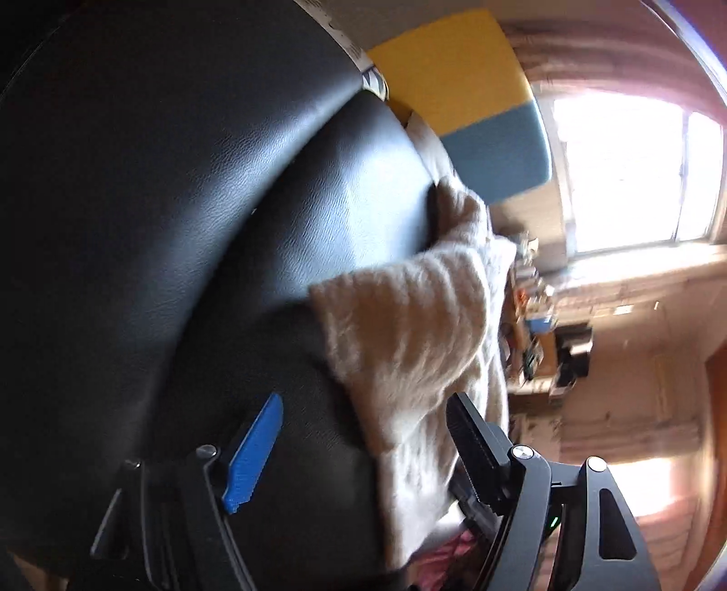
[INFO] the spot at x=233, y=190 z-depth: 12 centimeters
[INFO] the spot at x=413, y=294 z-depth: 17 centimeters
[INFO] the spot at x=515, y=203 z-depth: 124 centimeters
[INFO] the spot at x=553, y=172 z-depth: 104 centimeters
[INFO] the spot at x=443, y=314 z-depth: 17 centimeters
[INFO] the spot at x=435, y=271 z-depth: 17 centimeters
